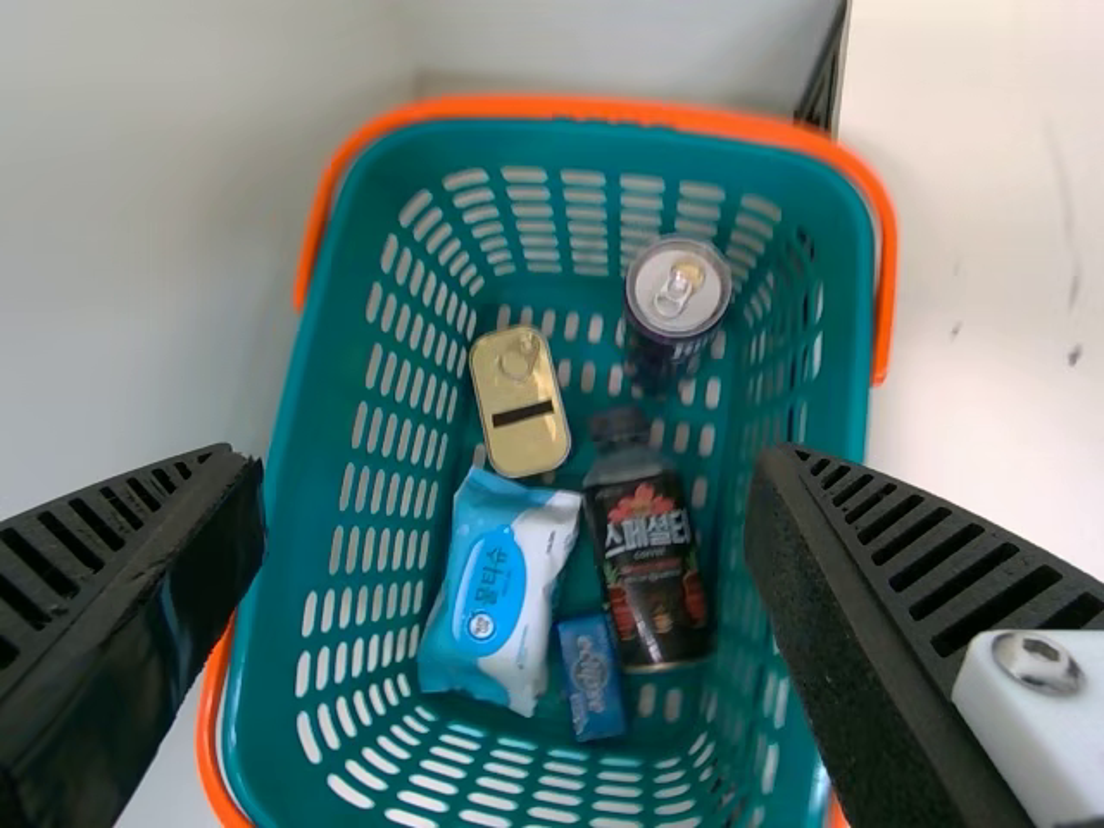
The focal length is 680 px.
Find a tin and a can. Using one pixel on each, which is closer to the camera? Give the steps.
Tin: pixel (520, 402), depth ≈ 45.7 cm
Can: pixel (677, 290), depth ≈ 35.1 cm
Depths: 35.1 < 45.7
Closer: can
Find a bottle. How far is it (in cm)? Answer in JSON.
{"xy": [647, 552], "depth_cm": 41.0}
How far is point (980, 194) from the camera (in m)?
0.357
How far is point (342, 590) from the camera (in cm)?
36.6
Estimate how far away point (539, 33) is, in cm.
48.8
